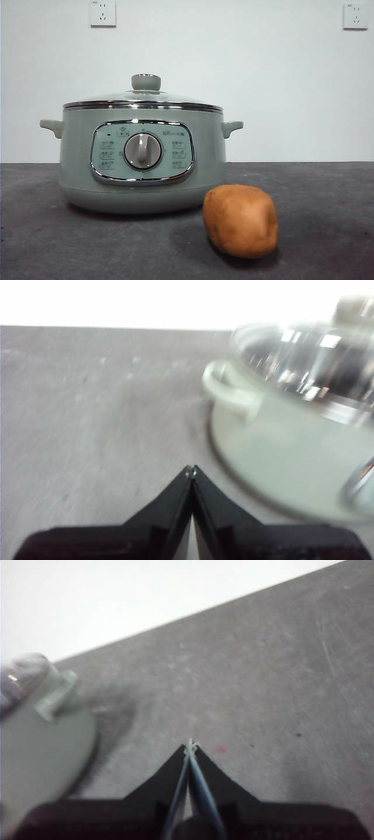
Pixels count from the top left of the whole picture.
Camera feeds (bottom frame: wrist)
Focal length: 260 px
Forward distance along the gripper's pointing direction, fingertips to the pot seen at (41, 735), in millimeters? Around 155 mm
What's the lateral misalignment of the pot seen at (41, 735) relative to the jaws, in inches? Left 6.8 in
